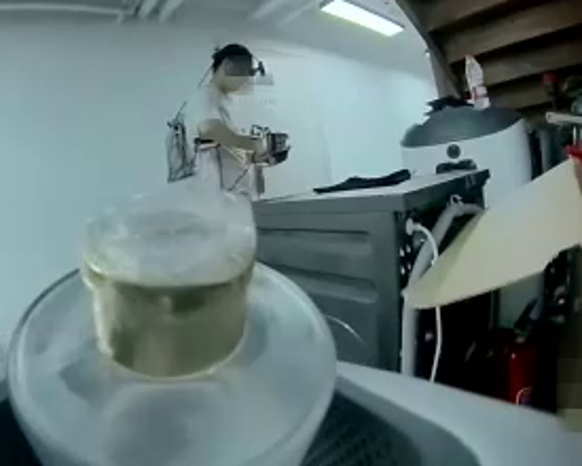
<question>What's the distance from my viewpoint to the spot at column 274, row 244? (in cm) Digits only.</question>
<answer>84</answer>
<question>Quick sanity check: the spot at column 164, row 170 more than 100 centimeters out from the camera?</question>
<answer>yes</answer>
<question>Camera distance of the spot at column 79, row 73? (in cm) Digits only.</question>
<answer>158</answer>
<question>Distance between the spot at column 128, row 164 and the spot at column 79, row 73 please
(in cm) Digits only.</question>
<answer>71</answer>
<question>Quick one: depth of the spot at column 128, row 164? (in cm) Digits only.</question>
<answer>187</answer>
<question>Please determine whether the spot at column 26, row 119 is closer to the camera than the spot at column 377, row 77.</question>
<answer>yes</answer>
<question>Need depth of the spot at column 401, row 18 from the camera. (in cm) Digits only.</question>
<answer>350</answer>
<question>The spot at column 164, row 170 from the spot at column 377, row 77, distance? (in cm) Digits only.</question>
<answer>328</answer>
